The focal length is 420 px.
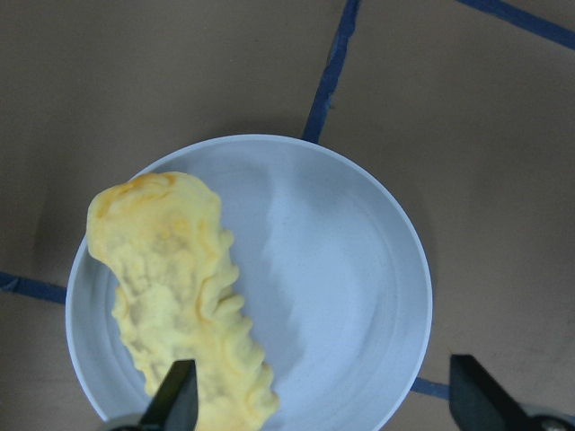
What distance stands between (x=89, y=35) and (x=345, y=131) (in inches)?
5.97

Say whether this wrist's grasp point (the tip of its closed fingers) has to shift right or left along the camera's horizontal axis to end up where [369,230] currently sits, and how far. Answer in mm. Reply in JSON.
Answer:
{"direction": "right", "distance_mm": 35}

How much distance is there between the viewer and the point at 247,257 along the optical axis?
24.7 cm

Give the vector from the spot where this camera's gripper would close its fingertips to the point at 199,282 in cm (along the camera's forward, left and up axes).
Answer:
(3.4, 5.4, 2.7)

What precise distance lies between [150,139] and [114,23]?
0.065m

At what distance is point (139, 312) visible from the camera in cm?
19.2

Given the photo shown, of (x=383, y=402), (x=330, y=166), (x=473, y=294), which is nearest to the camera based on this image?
(x=330, y=166)

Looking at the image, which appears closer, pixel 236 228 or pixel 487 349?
pixel 236 228

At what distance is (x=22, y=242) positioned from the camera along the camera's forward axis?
0.236 metres

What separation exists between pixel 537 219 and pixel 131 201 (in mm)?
246

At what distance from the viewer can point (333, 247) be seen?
25.0 cm

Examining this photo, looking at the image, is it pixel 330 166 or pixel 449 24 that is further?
pixel 449 24

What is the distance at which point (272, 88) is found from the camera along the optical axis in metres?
0.241

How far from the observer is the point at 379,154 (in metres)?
0.253

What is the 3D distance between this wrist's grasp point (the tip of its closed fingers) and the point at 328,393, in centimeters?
11.3

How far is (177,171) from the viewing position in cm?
21.6

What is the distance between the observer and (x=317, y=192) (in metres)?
0.240

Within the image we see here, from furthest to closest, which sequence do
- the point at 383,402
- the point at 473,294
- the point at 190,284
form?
the point at 473,294 > the point at 383,402 > the point at 190,284

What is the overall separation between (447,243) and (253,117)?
0.144 metres

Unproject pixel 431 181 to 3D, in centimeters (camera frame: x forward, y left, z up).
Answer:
(25.9, -8.8, 2.1)

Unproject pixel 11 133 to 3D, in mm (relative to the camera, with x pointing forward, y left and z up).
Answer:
(228, 153, 45)

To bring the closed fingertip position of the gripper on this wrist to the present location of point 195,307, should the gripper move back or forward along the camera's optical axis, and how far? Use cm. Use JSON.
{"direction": "forward", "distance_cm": 3.6}

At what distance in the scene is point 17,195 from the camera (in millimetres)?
232

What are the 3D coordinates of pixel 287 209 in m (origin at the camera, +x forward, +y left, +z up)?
(0.245, 0.001, 0.003)

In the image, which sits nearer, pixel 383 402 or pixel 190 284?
pixel 190 284

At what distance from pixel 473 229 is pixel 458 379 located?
150 millimetres

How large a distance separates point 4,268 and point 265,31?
0.200 m
